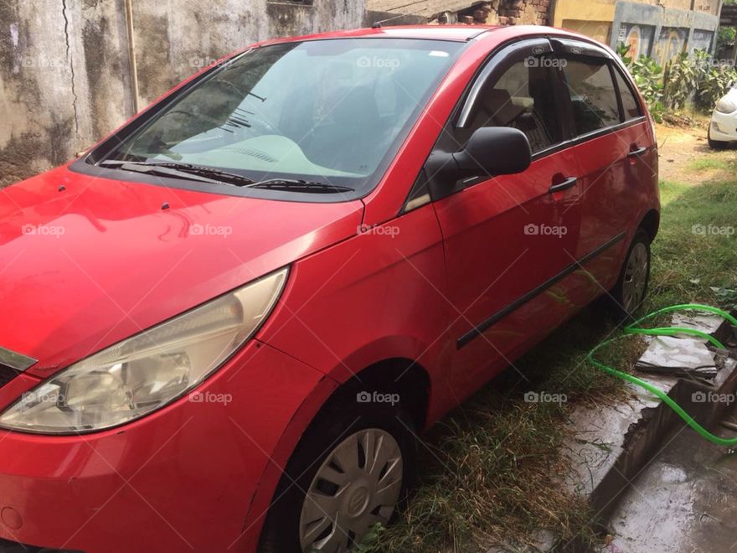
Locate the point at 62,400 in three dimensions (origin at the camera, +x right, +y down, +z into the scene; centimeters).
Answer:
(-73, 30, 168)

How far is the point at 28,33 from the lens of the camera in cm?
586

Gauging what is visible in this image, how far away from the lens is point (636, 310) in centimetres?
455

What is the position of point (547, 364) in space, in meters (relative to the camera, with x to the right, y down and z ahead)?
(0.93, 0.45, 3.70)

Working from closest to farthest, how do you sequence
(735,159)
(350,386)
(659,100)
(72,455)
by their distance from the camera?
(72,455) < (350,386) < (735,159) < (659,100)

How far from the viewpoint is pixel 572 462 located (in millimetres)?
2911

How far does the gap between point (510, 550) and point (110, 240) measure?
164cm

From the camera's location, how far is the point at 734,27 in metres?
26.3

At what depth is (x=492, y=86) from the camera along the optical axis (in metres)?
2.86

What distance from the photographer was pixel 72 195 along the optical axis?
8.18 feet

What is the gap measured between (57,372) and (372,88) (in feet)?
5.31

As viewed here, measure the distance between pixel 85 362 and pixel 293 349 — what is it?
51 centimetres

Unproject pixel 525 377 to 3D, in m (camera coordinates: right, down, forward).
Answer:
(0.77, 0.50, 3.52)

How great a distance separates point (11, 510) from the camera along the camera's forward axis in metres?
1.68

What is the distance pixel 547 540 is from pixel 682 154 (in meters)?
11.8

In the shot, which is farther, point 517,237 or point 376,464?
point 517,237

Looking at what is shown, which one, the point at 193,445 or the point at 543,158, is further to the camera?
the point at 543,158

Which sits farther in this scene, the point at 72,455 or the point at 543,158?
the point at 543,158

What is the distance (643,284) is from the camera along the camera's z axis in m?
4.59

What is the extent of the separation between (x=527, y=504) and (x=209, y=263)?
1.48 metres

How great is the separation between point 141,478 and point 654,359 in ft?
9.71

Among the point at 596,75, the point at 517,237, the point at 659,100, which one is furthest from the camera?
the point at 659,100

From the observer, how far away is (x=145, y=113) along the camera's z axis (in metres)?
3.19
